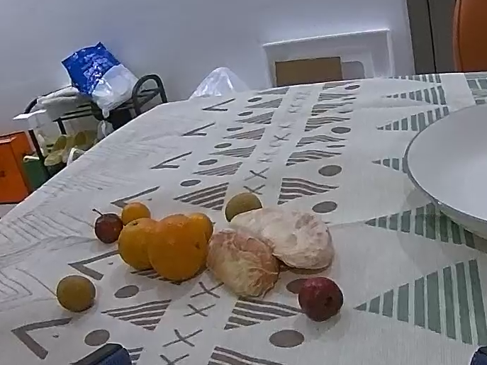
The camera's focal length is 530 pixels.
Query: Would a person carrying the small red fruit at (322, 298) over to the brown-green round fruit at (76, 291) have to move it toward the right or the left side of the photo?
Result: left
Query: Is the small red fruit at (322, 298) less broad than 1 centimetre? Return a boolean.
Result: false
